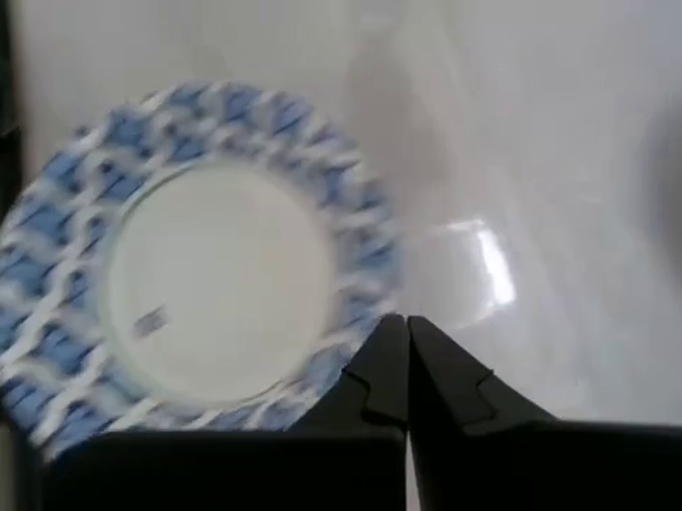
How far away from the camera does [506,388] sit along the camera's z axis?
0.068 metres

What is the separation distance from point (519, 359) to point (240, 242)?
5.75 inches

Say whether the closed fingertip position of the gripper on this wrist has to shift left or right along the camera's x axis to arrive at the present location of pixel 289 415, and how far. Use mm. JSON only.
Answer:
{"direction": "left", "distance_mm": 35}

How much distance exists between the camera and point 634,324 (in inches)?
8.12

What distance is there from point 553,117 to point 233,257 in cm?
18.1

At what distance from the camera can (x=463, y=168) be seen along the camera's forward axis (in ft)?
0.764

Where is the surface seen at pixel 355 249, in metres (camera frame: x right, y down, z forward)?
(0.007, -0.003, 0.223)

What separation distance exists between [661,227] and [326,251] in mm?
163

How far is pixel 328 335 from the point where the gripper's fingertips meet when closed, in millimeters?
103

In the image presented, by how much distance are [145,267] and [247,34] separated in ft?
0.494

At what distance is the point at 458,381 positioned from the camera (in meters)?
0.070

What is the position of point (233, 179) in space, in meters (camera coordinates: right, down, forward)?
(-0.056, -0.039, 0.241)

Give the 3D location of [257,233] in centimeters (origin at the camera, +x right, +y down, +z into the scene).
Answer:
(-4.2, -1.1, 23.5)

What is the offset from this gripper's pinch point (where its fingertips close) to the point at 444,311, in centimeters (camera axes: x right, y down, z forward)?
(3.5, 0.8, 10.8)

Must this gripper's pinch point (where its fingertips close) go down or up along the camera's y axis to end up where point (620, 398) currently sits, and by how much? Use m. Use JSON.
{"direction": "down", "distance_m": 0.045}

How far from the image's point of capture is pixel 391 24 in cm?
25.9

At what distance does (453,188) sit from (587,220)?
0.218ft

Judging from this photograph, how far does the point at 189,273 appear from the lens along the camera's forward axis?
23.7cm

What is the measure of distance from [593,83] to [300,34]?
0.164 meters

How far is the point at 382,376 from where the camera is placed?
7.3 cm

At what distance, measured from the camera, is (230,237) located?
238 millimetres

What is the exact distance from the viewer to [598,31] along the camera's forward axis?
0.807 feet
